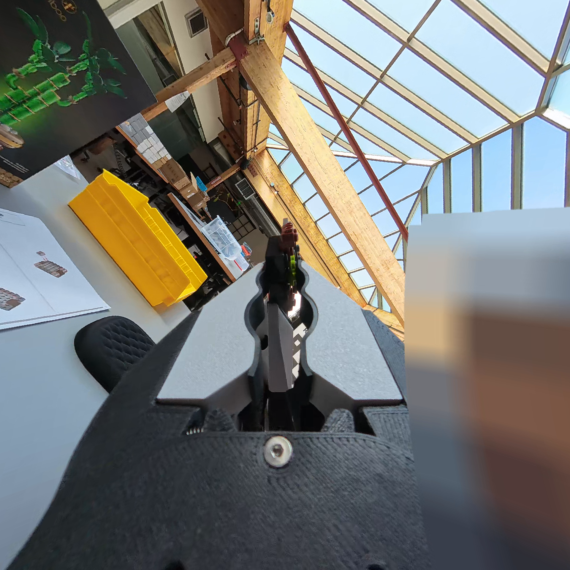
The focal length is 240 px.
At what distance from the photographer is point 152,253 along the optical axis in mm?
508

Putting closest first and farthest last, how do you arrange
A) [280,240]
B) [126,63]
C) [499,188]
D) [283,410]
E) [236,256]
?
[280,240]
[283,410]
[126,63]
[236,256]
[499,188]

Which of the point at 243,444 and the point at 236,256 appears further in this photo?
the point at 236,256

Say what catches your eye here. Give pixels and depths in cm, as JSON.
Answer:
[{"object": "open instruction booklet", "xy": [46, 277], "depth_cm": 31.4}, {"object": "grey table", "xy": [46, 400], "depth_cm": 22.2}, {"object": "assembly", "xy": [288, 237], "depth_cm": 13.6}, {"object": "yellow bin", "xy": [132, 237], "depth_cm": 50.1}]

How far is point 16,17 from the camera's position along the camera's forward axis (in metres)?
0.245

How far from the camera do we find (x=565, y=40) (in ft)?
9.680

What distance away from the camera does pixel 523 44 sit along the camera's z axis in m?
3.227

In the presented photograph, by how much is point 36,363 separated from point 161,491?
294 millimetres

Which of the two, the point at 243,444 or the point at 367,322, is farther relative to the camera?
the point at 367,322

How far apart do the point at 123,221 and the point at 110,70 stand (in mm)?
256

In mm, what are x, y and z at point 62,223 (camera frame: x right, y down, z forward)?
(-397, -110, 426)

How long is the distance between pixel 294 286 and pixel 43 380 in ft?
0.895

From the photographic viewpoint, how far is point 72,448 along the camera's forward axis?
216mm

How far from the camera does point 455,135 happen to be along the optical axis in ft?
16.387

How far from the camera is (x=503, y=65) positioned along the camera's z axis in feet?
11.655

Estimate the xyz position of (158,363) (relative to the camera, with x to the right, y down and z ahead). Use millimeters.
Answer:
(-39, 24, 74)

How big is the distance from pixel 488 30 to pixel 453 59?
23.73 inches

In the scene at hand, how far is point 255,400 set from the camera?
0.080m
